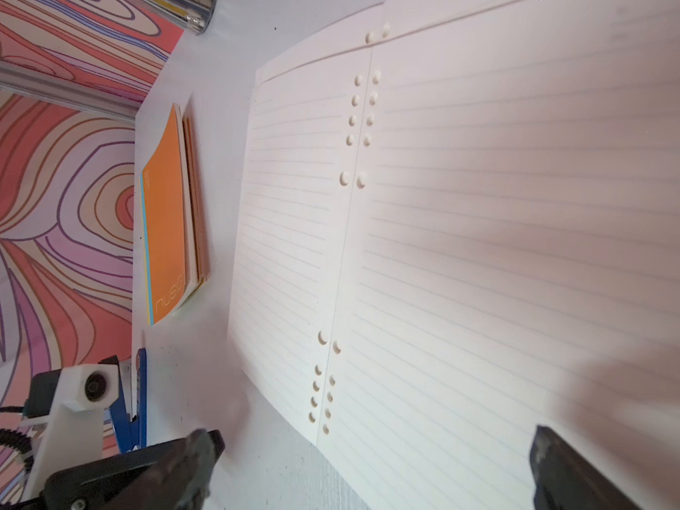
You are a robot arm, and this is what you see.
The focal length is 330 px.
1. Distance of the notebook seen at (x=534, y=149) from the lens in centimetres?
The notebook seen at (x=534, y=149) sits about 11.6cm away.
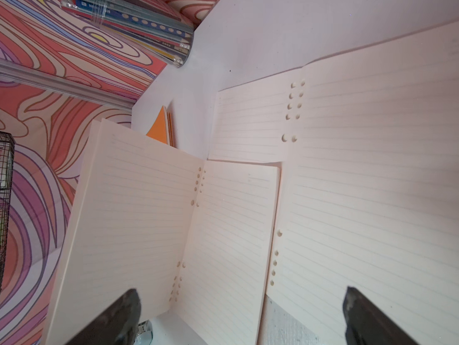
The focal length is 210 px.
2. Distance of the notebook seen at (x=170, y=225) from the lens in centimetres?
The notebook seen at (x=170, y=225) sits about 30.5cm away.
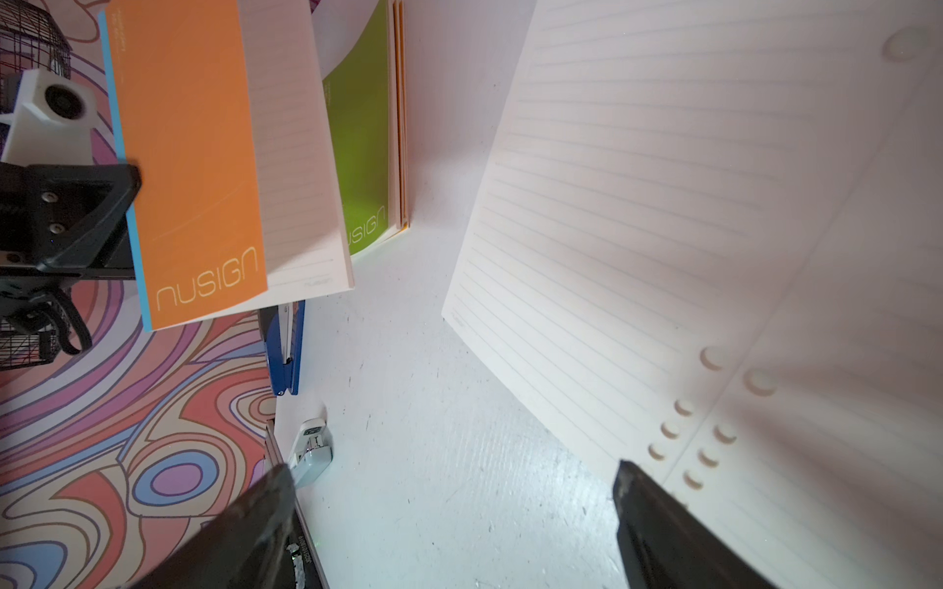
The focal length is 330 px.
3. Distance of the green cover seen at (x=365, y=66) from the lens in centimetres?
The green cover sits about 33.6cm away.
